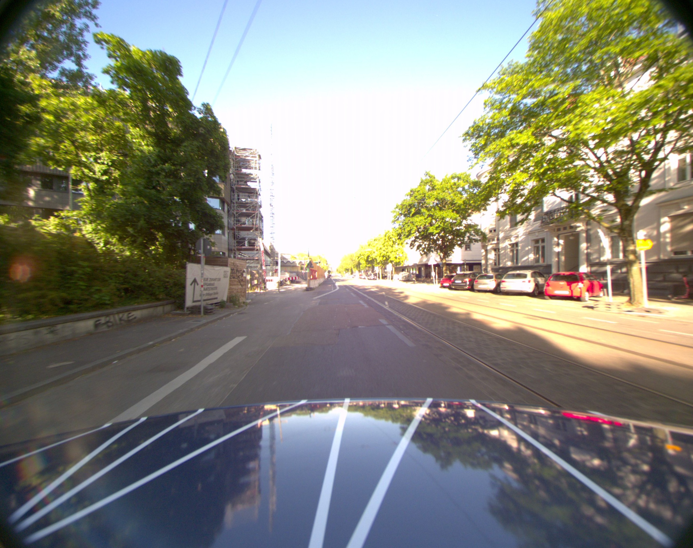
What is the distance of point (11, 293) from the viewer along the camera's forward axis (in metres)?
5.58

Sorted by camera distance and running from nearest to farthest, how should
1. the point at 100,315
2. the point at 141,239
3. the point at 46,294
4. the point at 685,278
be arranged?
the point at 46,294 → the point at 100,315 → the point at 141,239 → the point at 685,278

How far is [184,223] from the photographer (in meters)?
9.48

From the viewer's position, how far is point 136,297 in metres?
8.93

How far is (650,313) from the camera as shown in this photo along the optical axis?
28.0ft

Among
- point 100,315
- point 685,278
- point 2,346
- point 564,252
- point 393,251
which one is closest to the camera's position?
point 2,346

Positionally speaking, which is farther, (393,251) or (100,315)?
(393,251)

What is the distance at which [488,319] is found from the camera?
8.92m

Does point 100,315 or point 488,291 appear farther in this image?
point 488,291

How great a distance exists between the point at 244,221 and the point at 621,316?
3613 cm

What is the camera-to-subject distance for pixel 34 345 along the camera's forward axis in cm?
518

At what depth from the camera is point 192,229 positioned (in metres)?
12.9

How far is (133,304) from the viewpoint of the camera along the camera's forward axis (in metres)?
8.59

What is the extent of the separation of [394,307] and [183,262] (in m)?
10.2

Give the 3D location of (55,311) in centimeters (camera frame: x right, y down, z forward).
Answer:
(-720, 84, 599)

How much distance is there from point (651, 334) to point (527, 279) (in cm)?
882

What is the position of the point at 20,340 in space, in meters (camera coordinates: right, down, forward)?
(-6.67, 1.30, 4.97)

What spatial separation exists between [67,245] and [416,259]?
158 ft

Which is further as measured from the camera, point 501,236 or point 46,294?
point 501,236

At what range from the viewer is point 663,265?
12.8 metres

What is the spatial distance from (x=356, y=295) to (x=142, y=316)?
525 inches

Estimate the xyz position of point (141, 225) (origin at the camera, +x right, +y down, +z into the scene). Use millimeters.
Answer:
(-7439, -1853, 8759)

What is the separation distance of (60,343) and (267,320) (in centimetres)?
508
